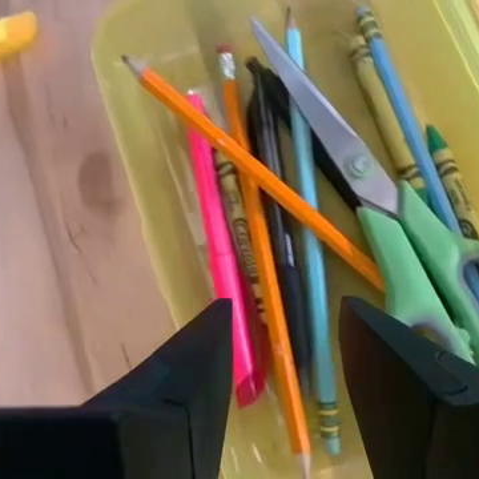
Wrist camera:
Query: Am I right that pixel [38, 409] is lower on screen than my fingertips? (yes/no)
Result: Yes.
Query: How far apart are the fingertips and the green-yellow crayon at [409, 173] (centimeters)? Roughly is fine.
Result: That's about 11 cm.
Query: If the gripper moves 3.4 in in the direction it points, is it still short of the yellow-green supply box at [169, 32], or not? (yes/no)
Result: yes
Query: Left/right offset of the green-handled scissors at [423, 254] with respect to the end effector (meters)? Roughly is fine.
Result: Roughly 0.06 m to the right for the green-handled scissors at [423, 254].
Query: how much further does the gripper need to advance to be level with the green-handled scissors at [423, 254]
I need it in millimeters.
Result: That'd be 61 mm.
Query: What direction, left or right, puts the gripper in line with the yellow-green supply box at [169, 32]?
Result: My answer: left.
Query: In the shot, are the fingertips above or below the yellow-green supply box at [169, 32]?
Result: The fingertips appear below the yellow-green supply box at [169, 32] in the shot.
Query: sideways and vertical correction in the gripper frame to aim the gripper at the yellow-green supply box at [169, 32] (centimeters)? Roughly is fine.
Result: The sideways and vertical offset from the gripper's axis to the yellow-green supply box at [169, 32] is 5 cm to the left and 8 cm up.
